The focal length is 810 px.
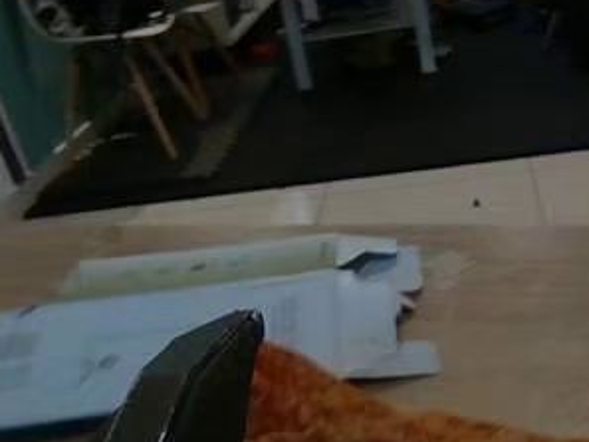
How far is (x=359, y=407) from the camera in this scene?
17.9 centimetres

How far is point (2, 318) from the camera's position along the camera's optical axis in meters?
0.337

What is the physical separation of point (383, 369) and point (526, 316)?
2.25 inches

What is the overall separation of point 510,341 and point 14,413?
170mm

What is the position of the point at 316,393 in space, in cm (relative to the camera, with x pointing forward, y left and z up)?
(18.3, -0.5, -3.9)

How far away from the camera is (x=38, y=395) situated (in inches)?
11.68

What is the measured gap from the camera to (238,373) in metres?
0.101

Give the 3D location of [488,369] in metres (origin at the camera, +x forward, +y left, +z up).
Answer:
(0.263, -0.064, -0.050)

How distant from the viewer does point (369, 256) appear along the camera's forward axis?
13.13 inches

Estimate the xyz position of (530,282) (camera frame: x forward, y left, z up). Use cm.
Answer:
(30.5, -9.1, -2.5)

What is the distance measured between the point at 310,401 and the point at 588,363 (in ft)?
0.394

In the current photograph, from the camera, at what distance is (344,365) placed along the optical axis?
0.912 feet

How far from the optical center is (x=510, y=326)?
28.3 cm

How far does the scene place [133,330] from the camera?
31.6 cm

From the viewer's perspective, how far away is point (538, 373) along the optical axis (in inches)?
10.04
